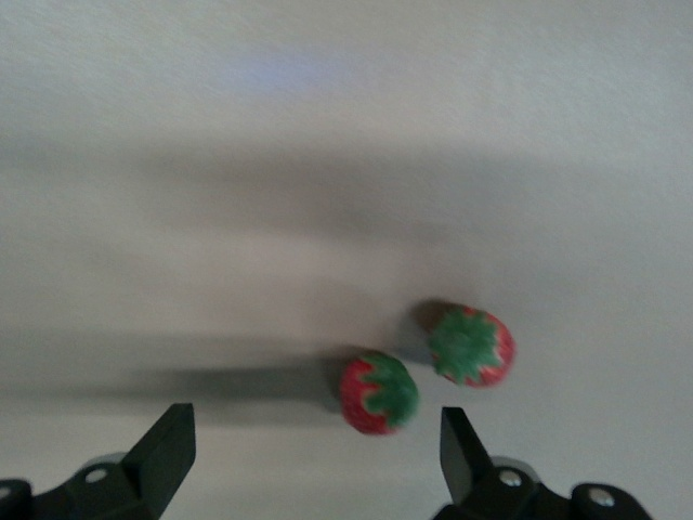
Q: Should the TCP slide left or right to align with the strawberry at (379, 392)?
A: Right
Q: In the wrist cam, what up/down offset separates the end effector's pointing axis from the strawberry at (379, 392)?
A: Up 11 mm
